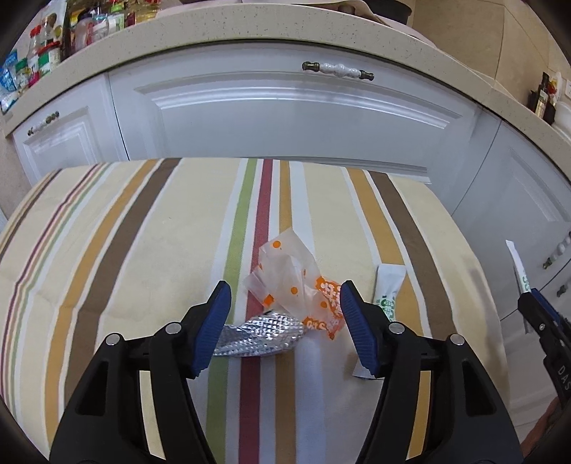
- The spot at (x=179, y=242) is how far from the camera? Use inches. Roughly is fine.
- About 7 in.
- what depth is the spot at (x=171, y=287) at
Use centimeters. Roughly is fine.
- I'd estimate 14 cm.
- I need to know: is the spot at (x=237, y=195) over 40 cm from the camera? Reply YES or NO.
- NO
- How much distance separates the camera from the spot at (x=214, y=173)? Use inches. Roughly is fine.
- It's about 10 in away.
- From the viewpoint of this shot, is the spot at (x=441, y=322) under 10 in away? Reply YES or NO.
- YES
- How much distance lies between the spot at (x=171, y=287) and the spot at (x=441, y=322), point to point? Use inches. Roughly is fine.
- I get 8 in.
